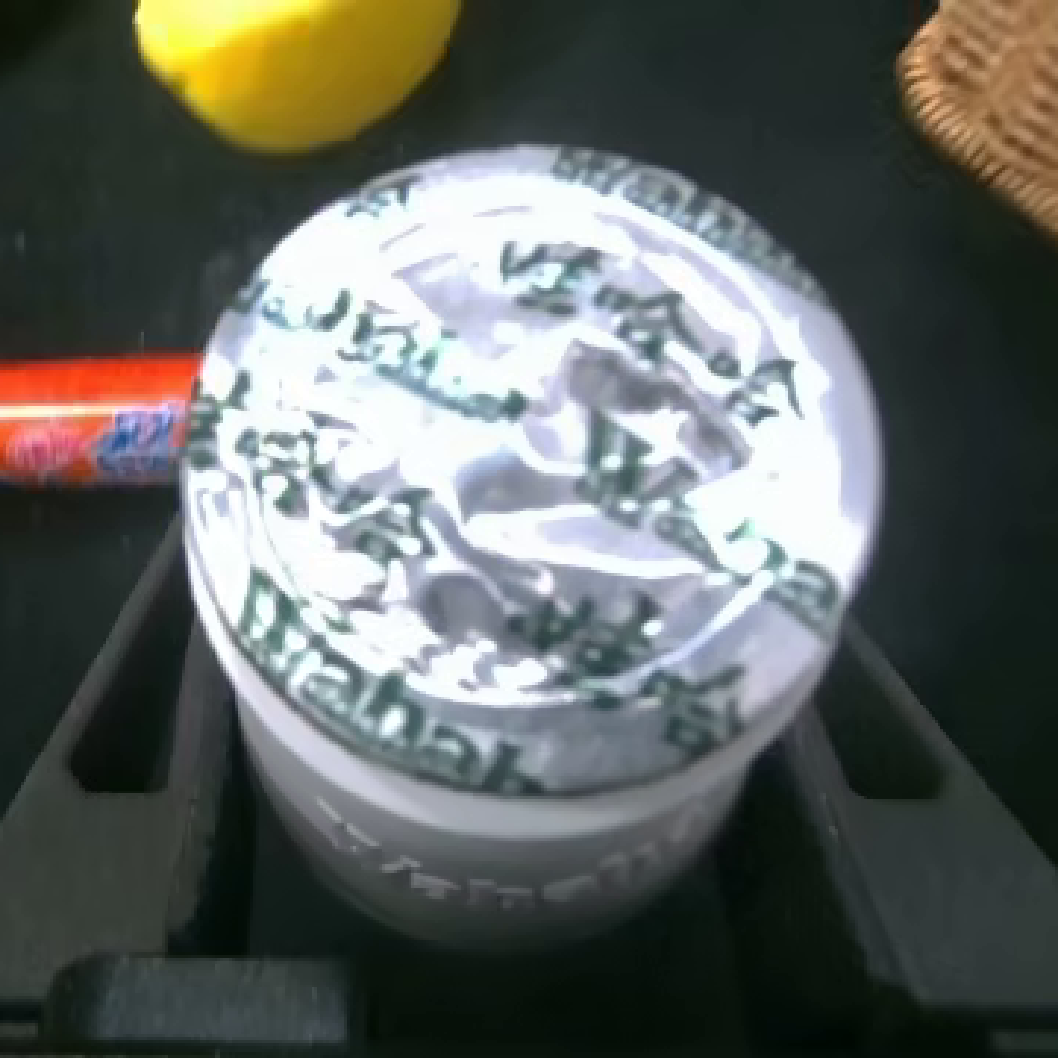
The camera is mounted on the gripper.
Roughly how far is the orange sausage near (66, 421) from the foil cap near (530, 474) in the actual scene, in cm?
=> 17.3 cm
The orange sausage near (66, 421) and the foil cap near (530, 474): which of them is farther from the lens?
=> the orange sausage
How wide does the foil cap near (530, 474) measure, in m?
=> 0.050 m
